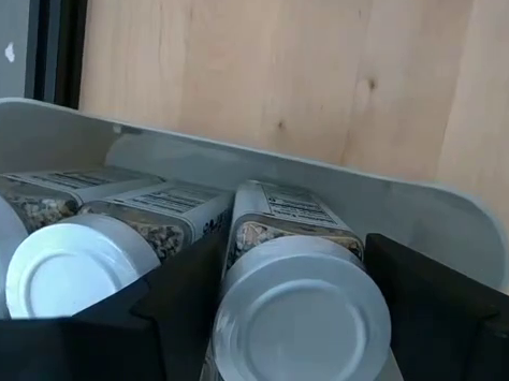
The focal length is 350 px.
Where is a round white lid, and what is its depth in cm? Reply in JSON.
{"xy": [302, 325], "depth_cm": 7.8}
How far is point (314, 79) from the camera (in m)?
0.180
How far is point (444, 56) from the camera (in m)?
0.168
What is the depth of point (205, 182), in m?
0.195
